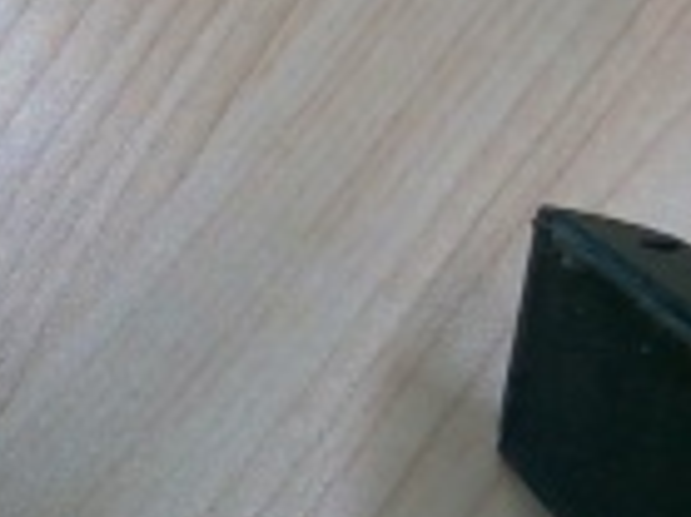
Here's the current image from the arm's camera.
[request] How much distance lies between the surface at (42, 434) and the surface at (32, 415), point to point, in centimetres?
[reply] 0.2 centimetres.
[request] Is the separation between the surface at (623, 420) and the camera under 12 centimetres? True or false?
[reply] True.
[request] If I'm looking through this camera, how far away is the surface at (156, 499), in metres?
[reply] 0.099 metres.
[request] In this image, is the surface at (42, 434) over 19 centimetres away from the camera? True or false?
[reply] False.
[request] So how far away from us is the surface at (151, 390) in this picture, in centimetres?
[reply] 10.4 centimetres.
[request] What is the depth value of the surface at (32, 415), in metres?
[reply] 0.100 metres.
